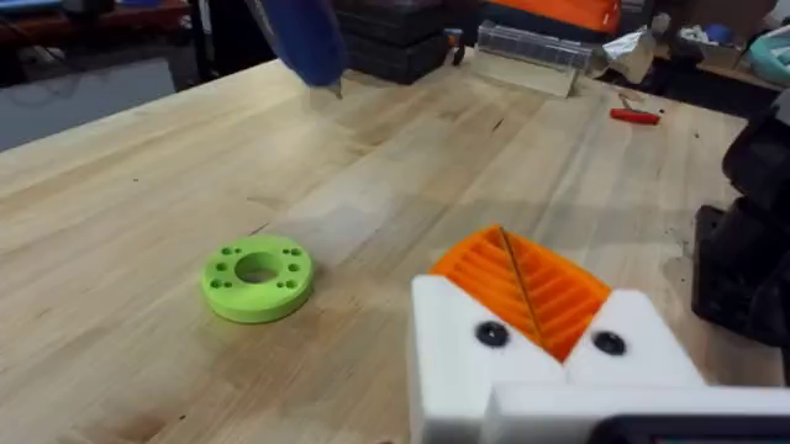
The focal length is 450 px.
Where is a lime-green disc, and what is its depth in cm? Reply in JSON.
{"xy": [259, 269], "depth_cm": 39.3}
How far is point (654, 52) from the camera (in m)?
1.573
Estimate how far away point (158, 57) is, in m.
1.421
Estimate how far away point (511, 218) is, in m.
0.494
